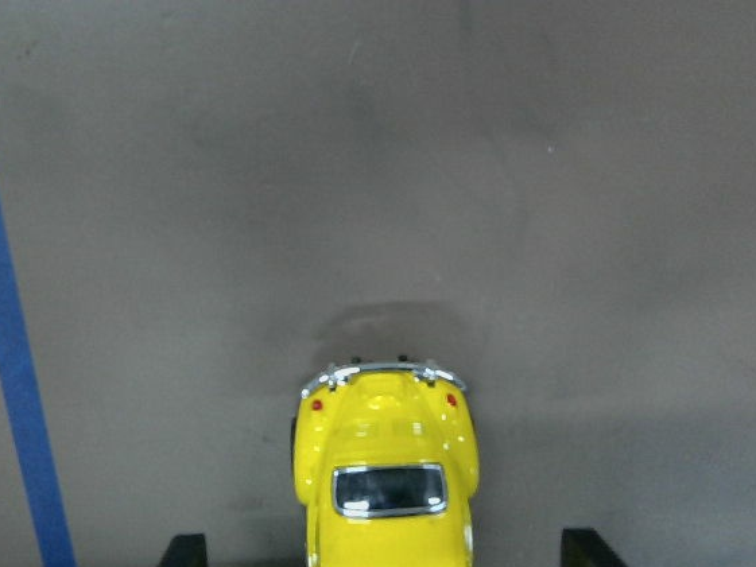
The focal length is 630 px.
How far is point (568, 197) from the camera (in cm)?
15.4
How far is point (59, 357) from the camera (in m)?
0.169
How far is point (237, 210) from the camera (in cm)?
15.7
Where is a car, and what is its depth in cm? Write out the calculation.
Pixel: (390, 519)
Edges: (298, 502), (469, 502)
Size in pixels = 469 − 298 = 171 px
Real size ≈ 4.1 cm
Depth = focal length × real size / size in pixels = 630 × 4.1 / 171 = 15.1 cm
